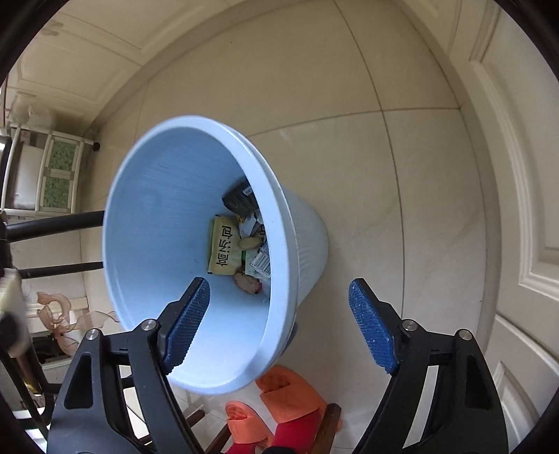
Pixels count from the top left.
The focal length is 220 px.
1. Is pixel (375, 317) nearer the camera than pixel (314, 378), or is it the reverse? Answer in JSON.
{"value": "pixel (375, 317)"}
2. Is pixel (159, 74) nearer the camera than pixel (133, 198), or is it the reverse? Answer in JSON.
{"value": "pixel (133, 198)"}
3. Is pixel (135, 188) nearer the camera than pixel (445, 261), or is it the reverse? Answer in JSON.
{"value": "pixel (135, 188)"}
